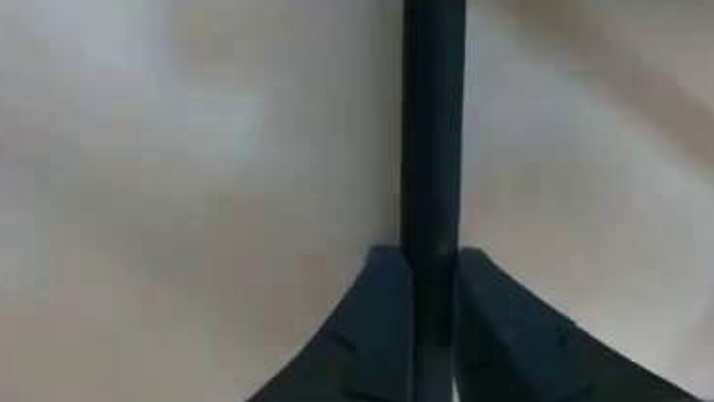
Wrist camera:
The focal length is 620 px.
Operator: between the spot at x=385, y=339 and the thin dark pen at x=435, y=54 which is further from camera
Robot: thin dark pen at x=435, y=54
